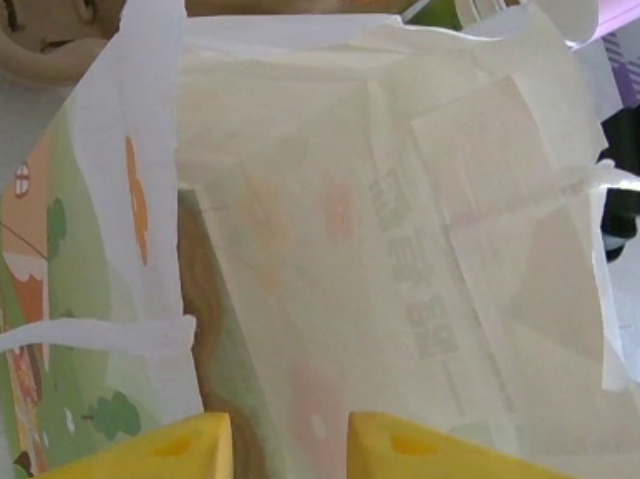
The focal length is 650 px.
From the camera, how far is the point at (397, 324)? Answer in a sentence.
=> Judging by eye, the point at (397, 324) is 252 mm from the camera.
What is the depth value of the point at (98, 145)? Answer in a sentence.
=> The estimated depth of the point at (98, 145) from the camera is 148 mm.
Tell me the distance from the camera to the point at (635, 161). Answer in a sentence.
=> From the viewpoint of this photo, the point at (635, 161) is 363 mm away.
